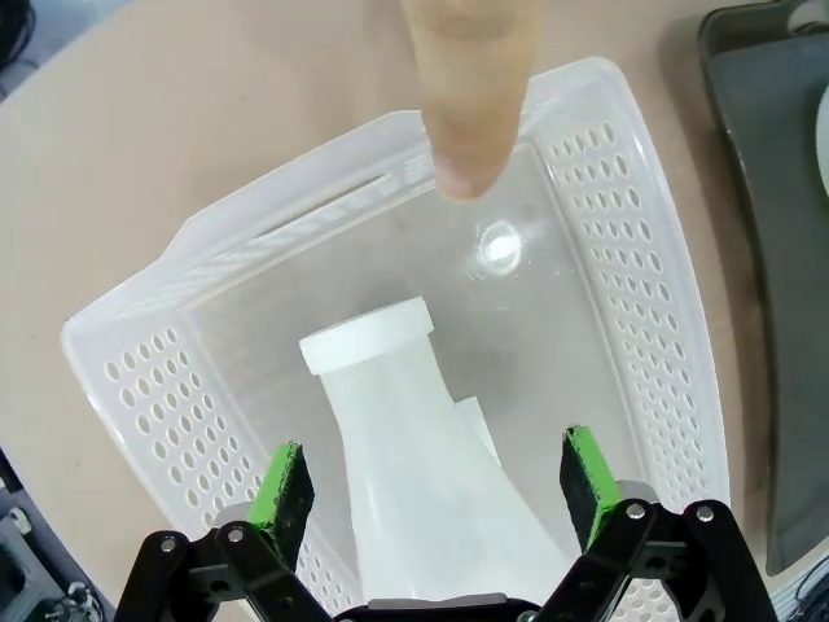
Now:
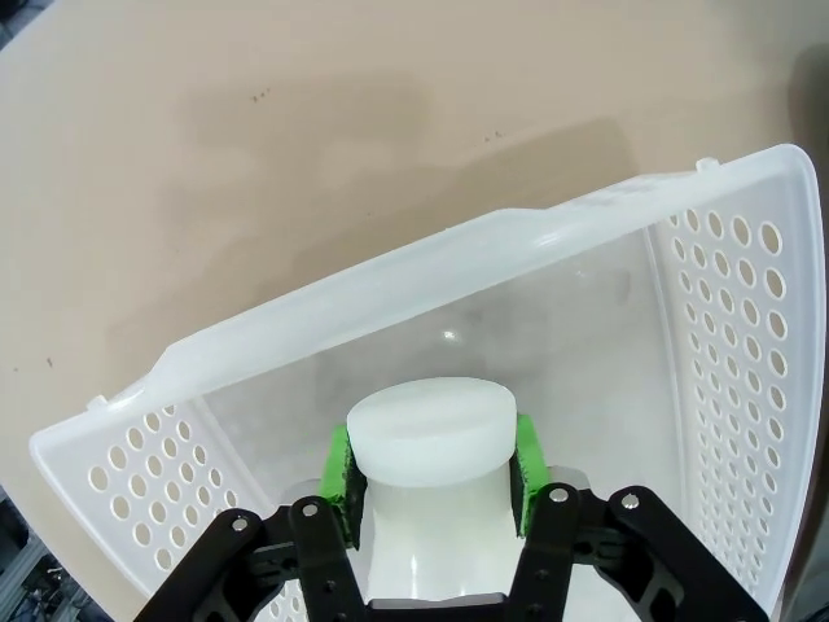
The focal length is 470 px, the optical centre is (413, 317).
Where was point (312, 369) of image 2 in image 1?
[288, 299]
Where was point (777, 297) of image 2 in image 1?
[625, 173]
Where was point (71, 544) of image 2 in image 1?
[71, 514]
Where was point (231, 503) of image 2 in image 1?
[220, 426]
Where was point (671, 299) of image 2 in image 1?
[572, 223]
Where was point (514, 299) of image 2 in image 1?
[442, 230]
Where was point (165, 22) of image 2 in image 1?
[176, 44]
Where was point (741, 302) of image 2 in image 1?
[609, 194]
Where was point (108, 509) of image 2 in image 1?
[118, 396]
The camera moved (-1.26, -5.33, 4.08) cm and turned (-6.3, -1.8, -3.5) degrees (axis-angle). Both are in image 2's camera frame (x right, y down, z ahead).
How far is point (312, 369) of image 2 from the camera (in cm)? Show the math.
In image 1: (288, 299)
Lens distortion: small
With the camera's turn undone = (288, 299) rotated by (6.3, 1.8, 3.5) degrees = (305, 240)
Shift in y = 240 − 369 = -129 px
Pixels from centre = 240 − 317 = -77 px
Depth = (focal length × move down − pixels from centre × move ahead) / shift = (470 × (-5.33) − (-77) × 4.08) / (-129) = (-2505.1 − (-314.16)) / (-129) = -2190.94 / (-129) = 17.0 cm
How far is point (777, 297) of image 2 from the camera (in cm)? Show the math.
In image 1: (625, 173)
Lens distortion: too large to triangulate
Depth ≈ 9.2 cm
